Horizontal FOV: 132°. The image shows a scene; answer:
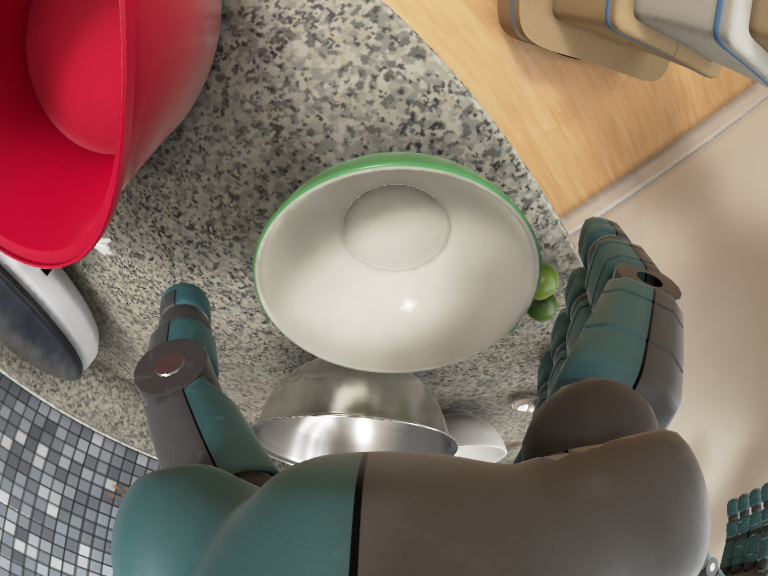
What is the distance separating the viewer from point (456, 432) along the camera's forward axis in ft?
1.221

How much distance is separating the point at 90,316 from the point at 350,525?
1.324 feet

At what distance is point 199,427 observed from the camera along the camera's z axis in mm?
80

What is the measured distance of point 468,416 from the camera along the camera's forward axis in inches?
16.01

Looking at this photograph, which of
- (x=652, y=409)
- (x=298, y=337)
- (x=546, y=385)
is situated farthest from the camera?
(x=298, y=337)

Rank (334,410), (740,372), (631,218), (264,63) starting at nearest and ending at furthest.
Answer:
(264,63) → (334,410) → (740,372) → (631,218)

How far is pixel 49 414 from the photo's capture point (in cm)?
29.7

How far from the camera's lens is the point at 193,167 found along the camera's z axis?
0.182m

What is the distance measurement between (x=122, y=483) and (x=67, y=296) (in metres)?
0.329

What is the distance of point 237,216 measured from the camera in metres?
0.211

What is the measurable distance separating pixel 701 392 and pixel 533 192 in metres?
0.868

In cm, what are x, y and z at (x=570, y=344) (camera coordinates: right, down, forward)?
(7.9, 2.4, 12.4)

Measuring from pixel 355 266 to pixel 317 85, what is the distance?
4.74 inches

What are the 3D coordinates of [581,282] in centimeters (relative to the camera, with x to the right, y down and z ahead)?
(9.6, -0.3, 14.3)

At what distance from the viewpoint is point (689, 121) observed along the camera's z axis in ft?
2.645

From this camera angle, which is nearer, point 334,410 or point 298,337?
point 298,337

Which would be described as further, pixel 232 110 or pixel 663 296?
pixel 232 110

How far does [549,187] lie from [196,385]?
1.285 meters

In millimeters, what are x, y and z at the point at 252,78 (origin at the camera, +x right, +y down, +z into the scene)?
(-71, -113, 145)

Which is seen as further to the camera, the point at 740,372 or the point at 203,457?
the point at 740,372

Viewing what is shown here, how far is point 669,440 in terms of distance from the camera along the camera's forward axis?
30mm

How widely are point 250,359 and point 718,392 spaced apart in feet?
3.371

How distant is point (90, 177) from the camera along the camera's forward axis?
0.144m
